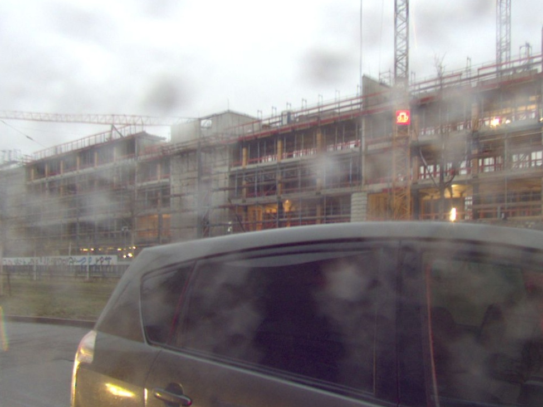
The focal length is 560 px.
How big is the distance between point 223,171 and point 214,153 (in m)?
2.84

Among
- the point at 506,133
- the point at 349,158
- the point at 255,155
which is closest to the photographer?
the point at 506,133

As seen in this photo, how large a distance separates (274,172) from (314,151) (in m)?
6.54

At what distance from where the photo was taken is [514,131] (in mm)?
44516

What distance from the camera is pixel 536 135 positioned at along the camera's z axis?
149 feet

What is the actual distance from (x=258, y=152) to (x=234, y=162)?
4.13 m

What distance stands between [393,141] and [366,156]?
6443mm

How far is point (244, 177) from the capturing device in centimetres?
6441

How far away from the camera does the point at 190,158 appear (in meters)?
71.4

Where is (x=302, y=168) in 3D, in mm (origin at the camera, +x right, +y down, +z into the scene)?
(3339, -3578, 60392)

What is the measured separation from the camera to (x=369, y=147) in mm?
53316

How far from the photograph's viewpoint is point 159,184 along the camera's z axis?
75508 millimetres

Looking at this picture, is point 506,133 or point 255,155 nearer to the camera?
point 506,133

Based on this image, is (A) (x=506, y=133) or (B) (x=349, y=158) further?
(B) (x=349, y=158)

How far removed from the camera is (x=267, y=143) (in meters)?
65.1

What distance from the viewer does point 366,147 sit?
54184mm

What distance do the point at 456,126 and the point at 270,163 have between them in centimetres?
5175

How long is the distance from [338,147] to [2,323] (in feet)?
150

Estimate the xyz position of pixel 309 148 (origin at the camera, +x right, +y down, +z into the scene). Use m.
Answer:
(4.59, -6.39, 67.73)

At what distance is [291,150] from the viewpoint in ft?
218

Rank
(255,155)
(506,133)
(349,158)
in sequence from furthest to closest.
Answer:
(255,155)
(349,158)
(506,133)

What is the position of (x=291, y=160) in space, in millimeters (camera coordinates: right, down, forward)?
(2184, -4439, 59938)
